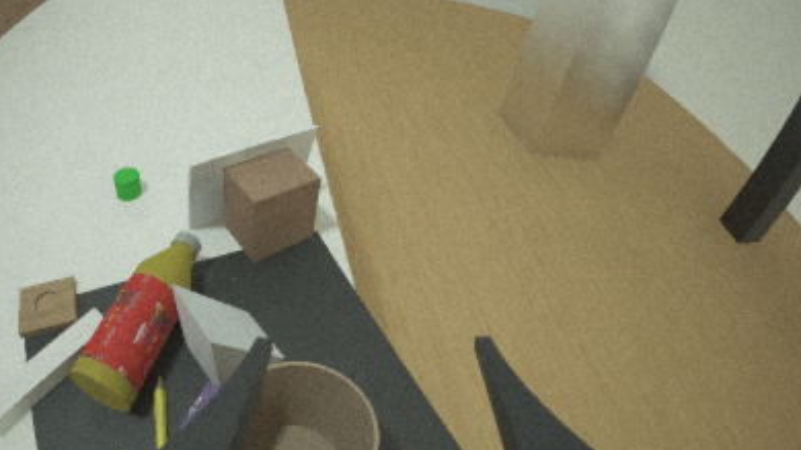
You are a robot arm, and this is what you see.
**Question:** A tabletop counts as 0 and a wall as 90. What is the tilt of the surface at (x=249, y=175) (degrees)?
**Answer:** approximately 1°

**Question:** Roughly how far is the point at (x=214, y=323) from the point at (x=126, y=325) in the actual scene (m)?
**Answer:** approximately 0.076 m

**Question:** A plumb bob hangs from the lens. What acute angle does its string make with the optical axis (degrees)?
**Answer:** approximately 50°

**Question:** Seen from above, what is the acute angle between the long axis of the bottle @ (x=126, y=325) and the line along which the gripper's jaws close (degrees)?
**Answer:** approximately 79°

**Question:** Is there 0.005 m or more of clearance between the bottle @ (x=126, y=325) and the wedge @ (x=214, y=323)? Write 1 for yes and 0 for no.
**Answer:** 1

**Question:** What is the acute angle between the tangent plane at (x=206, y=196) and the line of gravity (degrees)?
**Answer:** approximately 12°

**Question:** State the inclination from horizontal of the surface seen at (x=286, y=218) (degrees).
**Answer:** approximately 90°

